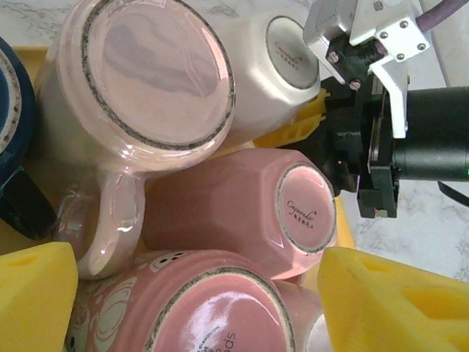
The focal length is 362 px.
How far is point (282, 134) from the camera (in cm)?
24.9
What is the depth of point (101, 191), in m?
0.15
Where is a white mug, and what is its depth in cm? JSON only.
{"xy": [266, 79], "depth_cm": 19.3}
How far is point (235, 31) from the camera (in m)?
0.20
